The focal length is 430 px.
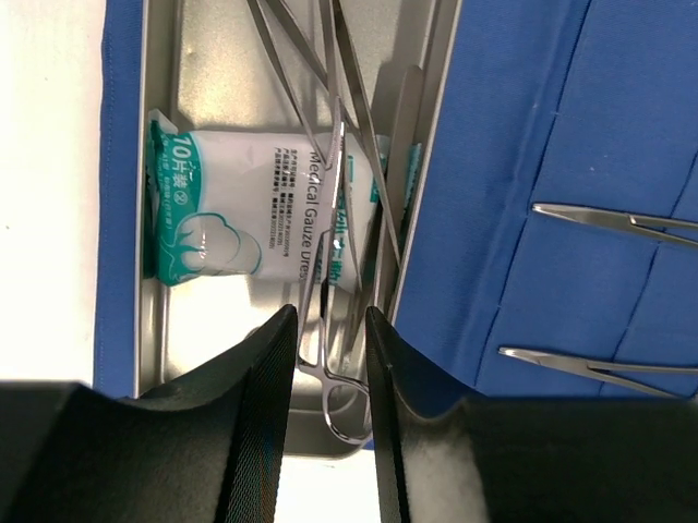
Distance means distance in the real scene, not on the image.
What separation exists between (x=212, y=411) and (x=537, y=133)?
16.1cm

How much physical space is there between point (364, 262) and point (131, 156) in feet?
0.304

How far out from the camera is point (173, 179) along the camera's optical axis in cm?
13.4

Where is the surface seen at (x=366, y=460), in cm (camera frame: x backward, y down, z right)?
(-20.7, 9.6, 1.0)

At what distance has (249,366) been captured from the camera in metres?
0.089

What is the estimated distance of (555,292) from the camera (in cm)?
19.0

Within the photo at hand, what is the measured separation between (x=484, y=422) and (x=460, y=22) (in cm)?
15.9

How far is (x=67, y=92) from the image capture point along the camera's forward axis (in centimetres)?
14.6

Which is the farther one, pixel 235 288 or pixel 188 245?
pixel 235 288

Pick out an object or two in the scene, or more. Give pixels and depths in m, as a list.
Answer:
- white-green gauze packet (235, 207): 0.141 m
- slim steel clamp (329, 207): 0.148 m

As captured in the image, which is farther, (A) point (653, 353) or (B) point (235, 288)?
(A) point (653, 353)

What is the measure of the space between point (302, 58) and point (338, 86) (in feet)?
0.052

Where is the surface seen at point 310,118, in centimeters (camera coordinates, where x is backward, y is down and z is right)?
(-15.6, -5.4, -1.4)

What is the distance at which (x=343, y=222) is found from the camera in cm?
15.2

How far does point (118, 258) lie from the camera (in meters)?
0.164

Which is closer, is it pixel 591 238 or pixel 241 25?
pixel 241 25

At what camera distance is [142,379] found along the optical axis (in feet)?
0.566

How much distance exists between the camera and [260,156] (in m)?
0.139
